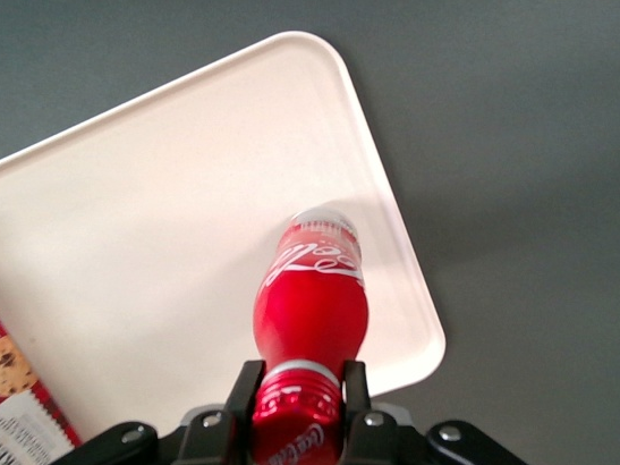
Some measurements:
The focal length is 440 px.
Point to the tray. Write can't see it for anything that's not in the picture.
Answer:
127,235
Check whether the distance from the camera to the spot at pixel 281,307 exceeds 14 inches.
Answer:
Nope
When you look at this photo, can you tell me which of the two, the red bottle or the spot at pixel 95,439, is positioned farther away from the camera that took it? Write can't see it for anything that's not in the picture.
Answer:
The red bottle
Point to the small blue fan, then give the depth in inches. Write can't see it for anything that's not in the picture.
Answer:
can't see it
